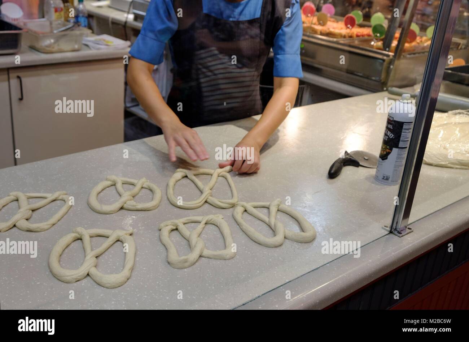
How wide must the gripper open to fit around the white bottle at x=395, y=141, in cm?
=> 7.5 cm
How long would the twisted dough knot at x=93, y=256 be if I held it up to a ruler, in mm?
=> 202 mm
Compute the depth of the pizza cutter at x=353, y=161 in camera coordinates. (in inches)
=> 80.1 in
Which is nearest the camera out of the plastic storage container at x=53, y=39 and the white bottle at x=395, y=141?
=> The white bottle
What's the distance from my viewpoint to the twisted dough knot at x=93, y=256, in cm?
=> 154.4 cm
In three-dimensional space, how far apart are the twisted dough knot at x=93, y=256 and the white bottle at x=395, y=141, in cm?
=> 90.5 cm
